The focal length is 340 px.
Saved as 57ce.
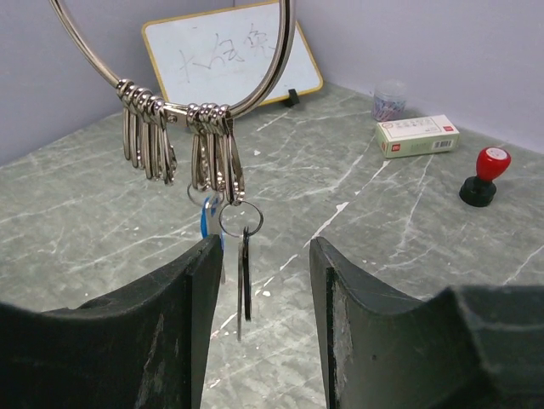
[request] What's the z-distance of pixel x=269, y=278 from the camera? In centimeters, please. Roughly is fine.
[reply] 39 cm
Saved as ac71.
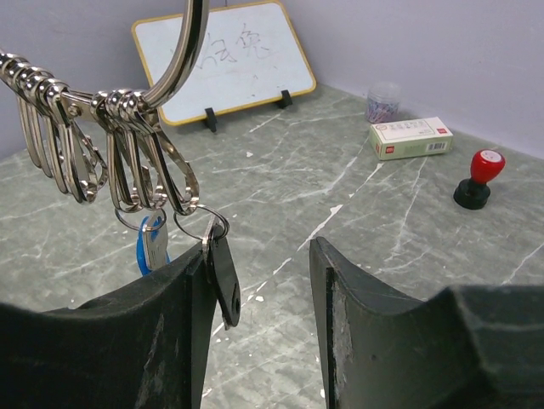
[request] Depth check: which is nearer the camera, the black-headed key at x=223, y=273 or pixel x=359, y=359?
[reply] pixel x=359, y=359
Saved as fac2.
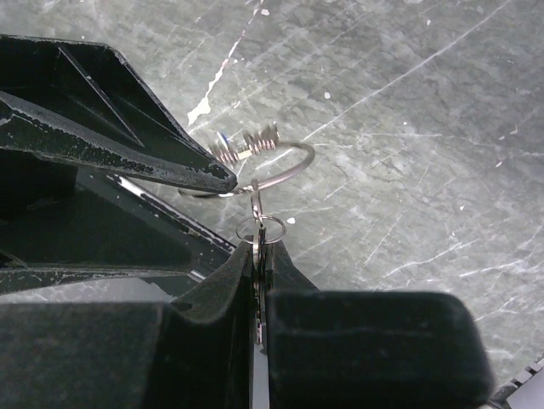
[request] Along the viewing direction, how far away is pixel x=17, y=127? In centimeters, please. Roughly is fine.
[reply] 9 cm
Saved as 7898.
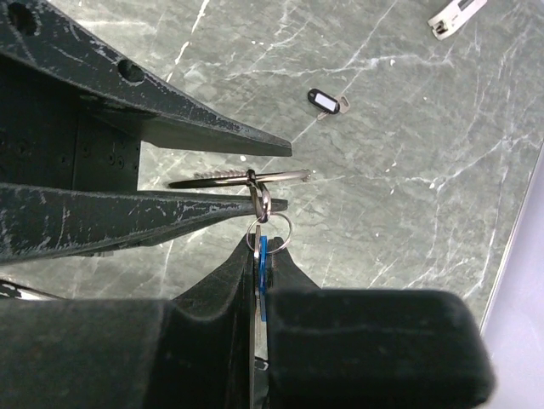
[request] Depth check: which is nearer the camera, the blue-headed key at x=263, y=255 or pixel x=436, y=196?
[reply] the blue-headed key at x=263, y=255
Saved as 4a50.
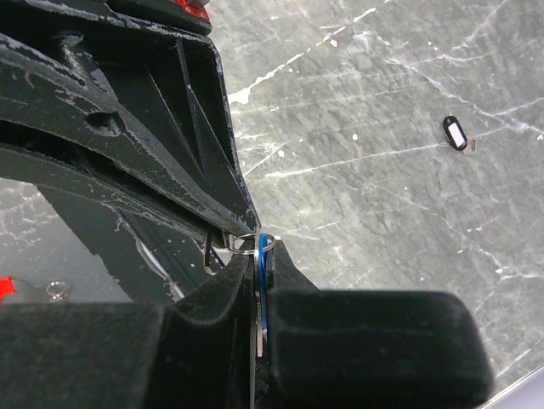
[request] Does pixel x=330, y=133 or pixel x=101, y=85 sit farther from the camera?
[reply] pixel x=330, y=133
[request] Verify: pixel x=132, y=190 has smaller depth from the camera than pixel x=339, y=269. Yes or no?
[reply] yes
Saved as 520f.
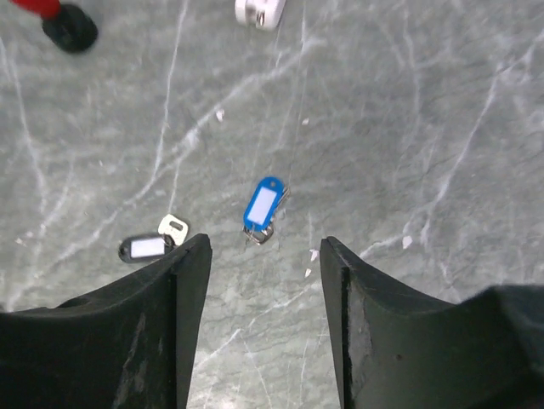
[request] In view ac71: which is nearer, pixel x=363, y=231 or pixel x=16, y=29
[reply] pixel x=363, y=231
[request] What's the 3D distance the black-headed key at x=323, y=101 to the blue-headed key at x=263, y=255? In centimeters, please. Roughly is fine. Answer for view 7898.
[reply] 36 cm
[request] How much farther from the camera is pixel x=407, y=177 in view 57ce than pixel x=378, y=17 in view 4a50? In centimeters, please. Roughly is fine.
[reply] 10 cm
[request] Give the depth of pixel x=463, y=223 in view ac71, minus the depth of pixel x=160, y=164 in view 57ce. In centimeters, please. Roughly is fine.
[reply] 29 cm
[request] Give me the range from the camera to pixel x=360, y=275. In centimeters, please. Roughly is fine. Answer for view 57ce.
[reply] 9 cm
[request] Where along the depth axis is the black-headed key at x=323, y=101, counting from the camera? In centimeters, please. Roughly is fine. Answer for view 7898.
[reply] 44 cm
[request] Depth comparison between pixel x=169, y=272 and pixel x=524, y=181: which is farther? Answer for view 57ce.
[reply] pixel x=524, y=181
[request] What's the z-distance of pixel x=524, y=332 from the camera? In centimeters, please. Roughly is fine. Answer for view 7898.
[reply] 55 cm
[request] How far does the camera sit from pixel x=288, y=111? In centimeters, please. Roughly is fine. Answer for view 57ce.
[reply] 64 cm
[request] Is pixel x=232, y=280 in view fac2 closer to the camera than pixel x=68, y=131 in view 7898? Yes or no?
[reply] yes
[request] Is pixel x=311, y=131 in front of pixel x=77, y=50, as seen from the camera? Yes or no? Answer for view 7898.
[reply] no
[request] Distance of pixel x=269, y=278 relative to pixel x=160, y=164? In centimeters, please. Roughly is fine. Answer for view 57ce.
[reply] 27 cm
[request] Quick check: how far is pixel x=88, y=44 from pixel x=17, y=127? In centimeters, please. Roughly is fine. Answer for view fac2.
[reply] 5 cm
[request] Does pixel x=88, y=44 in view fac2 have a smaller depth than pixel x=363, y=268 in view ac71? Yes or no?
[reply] yes
